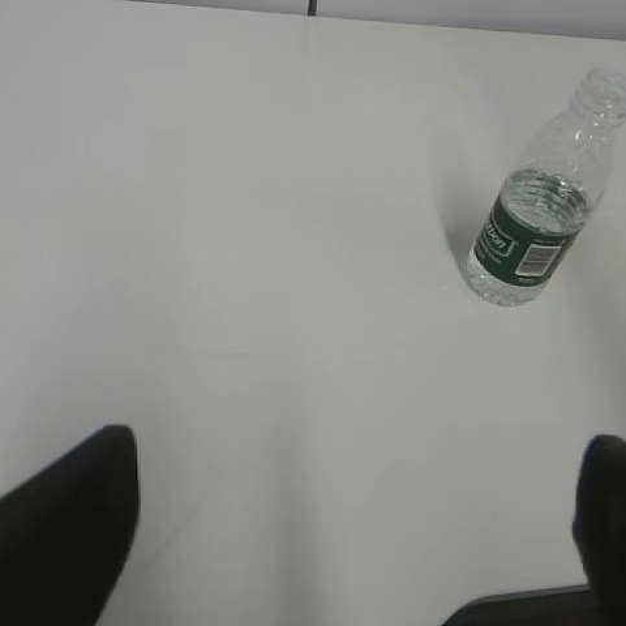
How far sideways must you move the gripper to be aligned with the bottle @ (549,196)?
Around 114 mm right.
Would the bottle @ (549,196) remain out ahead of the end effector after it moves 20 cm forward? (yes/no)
Yes.
